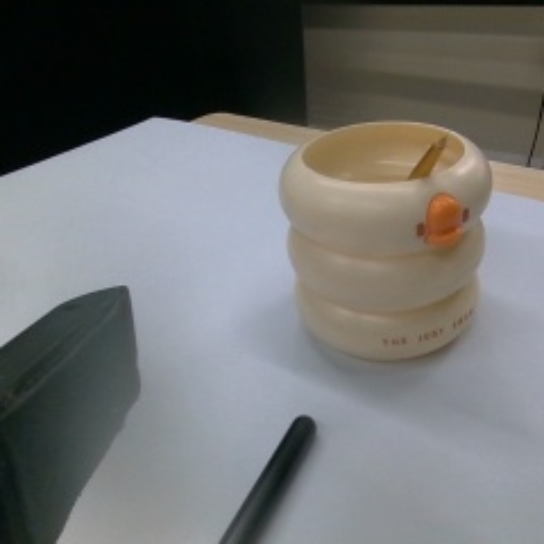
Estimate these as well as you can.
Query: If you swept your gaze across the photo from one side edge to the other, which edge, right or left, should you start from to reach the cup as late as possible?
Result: left
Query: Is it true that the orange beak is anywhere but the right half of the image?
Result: no
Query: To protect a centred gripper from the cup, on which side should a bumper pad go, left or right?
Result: right
